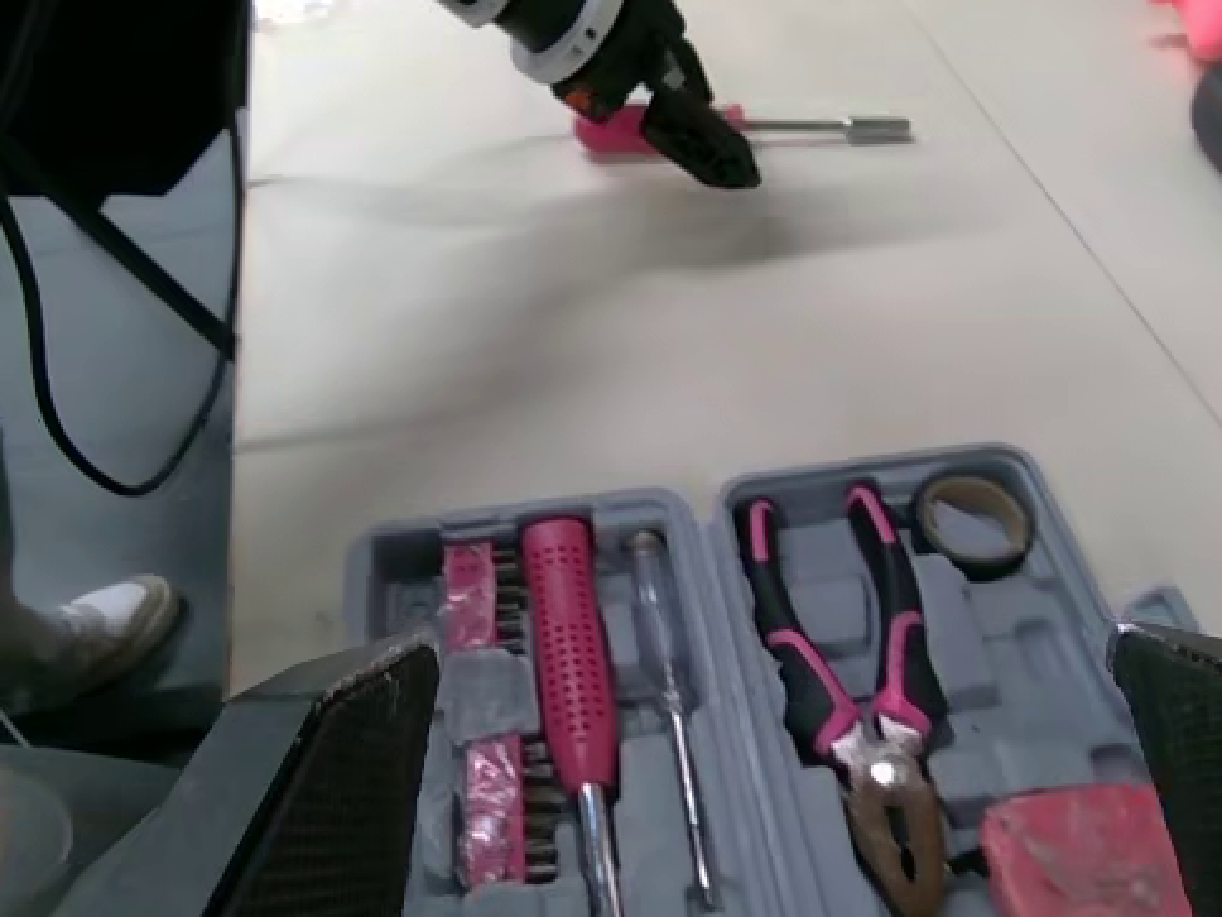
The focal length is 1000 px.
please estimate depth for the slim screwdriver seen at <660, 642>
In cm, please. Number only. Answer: 32.8
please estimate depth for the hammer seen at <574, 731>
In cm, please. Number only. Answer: 30.4
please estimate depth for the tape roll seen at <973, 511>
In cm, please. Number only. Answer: 36.4
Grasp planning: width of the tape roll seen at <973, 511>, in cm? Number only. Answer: 4.4
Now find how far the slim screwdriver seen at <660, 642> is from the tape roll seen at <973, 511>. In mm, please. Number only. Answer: 128
